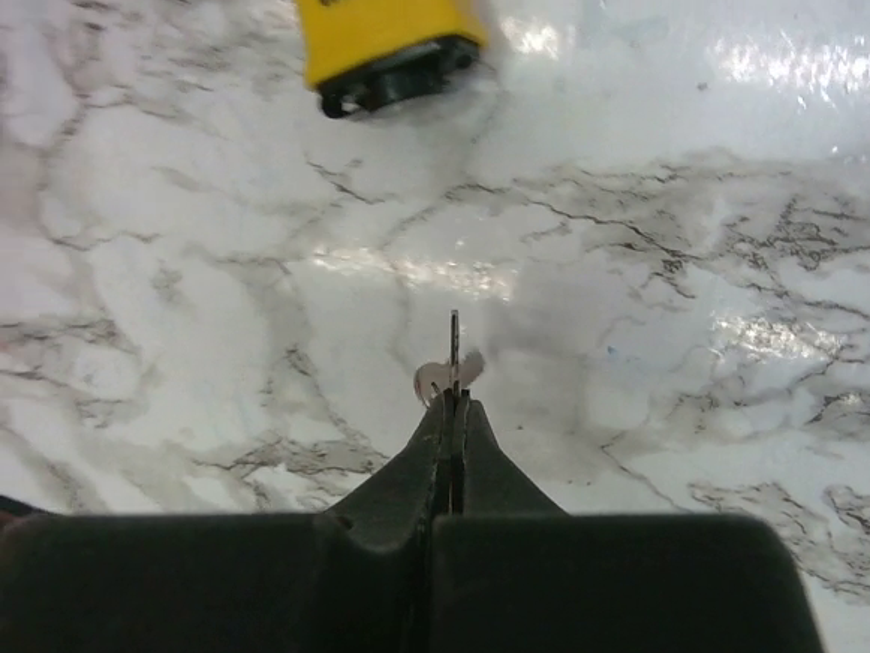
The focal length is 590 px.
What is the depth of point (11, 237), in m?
0.240
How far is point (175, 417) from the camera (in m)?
0.250
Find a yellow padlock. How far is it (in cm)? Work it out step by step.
Position in the image: (387, 38)
Edges: (306, 47), (479, 23)
Span in pixels = √((479 - 306)² + (47 - 23)²) = 175 px
Physical span ≈ 4.6 cm
Depth = focal length × physical span / span in pixels = 590 × 4.6 / 175 = 15.5 cm
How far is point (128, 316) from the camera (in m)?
0.238
